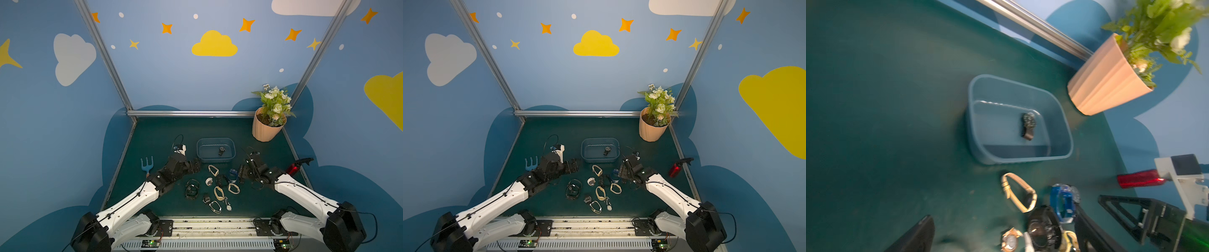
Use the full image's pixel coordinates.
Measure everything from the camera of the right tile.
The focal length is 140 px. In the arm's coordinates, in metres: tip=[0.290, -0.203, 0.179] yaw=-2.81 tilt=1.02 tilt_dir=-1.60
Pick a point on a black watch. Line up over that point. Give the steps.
Black watch: pixel (1028, 126)
Where the gripper would land: (953, 208)
Offset right in the picture ≈ 0.143 m
Offset up in the picture ≈ 0.160 m
Picture right, in the arm's axes = (cos(yaw), sin(yaw)) = (cos(-2.81), sin(-2.81)) = (-0.946, -0.326)
Picture up, in the arm's axes = (-sin(yaw), cos(yaw)) = (0.326, -0.946)
Move = offset right × picture right + offset up × picture up = 0.143 × (-0.946, -0.326) + 0.160 × (0.326, -0.946) = (-0.083, -0.198) m
Goal = tip + move = (0.290, -0.203) + (-0.083, -0.198) = (0.207, -0.401) m
Length of the move = √((-0.083)² + (-0.198)²) = 0.215 m
Lined up before moving (within 0.02 m)? 0.215 ≥ 0.02, so no
